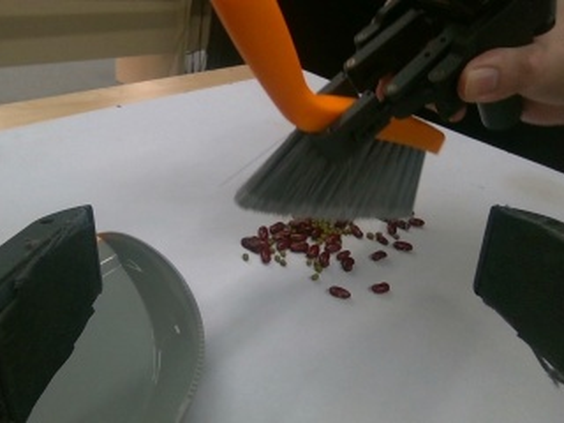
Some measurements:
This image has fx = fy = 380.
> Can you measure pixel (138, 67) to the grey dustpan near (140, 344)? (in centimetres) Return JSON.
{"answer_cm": 174.7}
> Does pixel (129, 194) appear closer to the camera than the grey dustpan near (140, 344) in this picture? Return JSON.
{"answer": false}
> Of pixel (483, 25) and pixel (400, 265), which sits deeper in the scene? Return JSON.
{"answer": "pixel (400, 265)"}
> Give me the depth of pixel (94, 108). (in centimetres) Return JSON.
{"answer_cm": 45.3}
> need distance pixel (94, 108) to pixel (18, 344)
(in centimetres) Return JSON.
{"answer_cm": 46.5}
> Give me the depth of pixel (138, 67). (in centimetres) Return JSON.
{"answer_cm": 168.0}
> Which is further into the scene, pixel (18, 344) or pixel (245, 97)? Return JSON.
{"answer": "pixel (245, 97)"}
